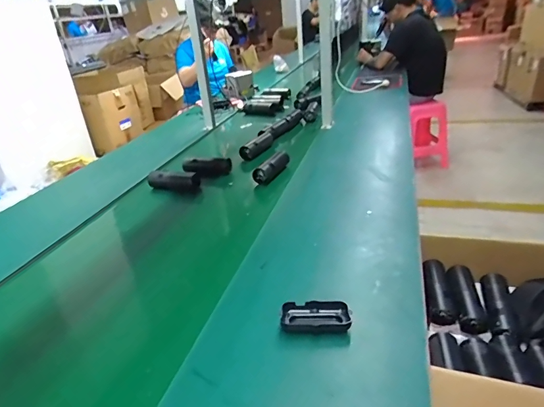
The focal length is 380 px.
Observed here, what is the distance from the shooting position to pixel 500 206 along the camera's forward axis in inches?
81.94

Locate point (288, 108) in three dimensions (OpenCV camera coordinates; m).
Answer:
(0.093, -0.560, 2.227)

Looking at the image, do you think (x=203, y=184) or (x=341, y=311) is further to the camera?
(x=203, y=184)

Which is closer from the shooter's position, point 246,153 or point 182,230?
point 182,230

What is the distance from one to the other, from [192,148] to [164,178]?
0.755 meters

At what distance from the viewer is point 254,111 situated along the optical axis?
7.025 ft

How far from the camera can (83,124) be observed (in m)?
2.491

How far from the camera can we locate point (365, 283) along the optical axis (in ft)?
2.285

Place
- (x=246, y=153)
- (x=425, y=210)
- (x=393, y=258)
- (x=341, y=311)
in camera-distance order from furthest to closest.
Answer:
(x=425, y=210) → (x=246, y=153) → (x=393, y=258) → (x=341, y=311)

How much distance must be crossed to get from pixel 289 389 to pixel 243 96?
214.3cm

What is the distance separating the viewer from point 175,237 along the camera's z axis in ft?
4.198

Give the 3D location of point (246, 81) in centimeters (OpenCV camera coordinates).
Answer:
(-17.2, -80.8, 247.5)

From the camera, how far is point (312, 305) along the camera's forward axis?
2.101 feet

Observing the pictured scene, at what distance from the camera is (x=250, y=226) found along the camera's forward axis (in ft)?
4.075

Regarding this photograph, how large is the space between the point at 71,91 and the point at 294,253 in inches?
87.75

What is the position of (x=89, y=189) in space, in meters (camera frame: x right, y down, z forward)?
(-0.964, -0.075, 1.934)

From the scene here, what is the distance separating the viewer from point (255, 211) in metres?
1.230

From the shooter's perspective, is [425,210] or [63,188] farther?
[425,210]

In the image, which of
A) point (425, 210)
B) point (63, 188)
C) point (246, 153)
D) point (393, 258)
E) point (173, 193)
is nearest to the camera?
point (393, 258)

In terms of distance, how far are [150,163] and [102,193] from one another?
29.9 cm

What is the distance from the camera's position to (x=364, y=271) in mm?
717

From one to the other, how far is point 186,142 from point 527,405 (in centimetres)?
168.5

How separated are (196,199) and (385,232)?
633mm
